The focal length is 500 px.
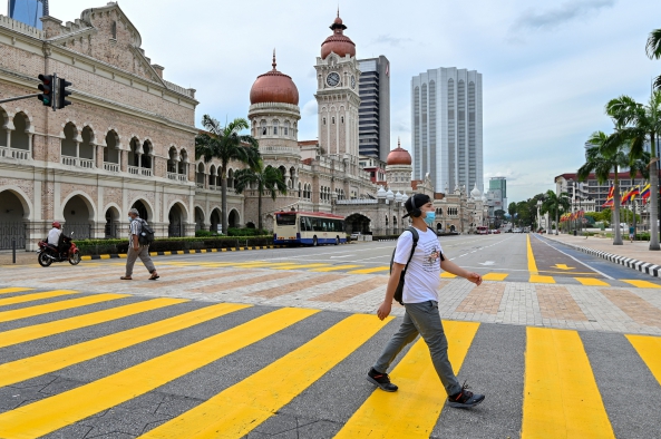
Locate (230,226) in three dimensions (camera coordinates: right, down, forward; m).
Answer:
(-10.48, 0.76, 52.15)

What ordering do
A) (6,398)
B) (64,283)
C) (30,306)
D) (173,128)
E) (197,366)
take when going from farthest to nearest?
(173,128) > (64,283) > (30,306) > (197,366) > (6,398)

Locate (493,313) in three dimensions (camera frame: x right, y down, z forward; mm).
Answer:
(2707, 1567, 8258)

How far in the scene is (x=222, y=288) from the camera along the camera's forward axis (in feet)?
36.5

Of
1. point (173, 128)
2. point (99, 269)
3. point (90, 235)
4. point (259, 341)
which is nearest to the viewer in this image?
point (259, 341)

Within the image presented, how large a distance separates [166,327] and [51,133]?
85.0 ft

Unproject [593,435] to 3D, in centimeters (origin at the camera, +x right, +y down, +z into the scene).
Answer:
(195, 160, 367)

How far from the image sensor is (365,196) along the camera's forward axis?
256 ft

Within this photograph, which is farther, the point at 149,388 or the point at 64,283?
the point at 64,283

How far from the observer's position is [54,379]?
4836 millimetres

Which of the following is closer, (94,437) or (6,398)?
(94,437)

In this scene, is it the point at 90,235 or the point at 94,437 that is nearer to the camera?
the point at 94,437

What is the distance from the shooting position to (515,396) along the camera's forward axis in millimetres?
4454

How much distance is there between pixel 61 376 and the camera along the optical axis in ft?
16.2

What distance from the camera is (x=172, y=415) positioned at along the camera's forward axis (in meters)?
4.01

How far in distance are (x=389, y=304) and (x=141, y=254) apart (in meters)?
9.52

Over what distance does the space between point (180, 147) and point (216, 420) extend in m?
37.5

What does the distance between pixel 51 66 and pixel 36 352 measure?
2779 cm

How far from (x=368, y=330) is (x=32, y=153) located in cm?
2704

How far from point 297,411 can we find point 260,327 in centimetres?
315

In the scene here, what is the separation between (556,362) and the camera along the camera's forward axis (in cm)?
547

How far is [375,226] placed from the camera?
66.1 meters

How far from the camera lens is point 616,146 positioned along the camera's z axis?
3001cm
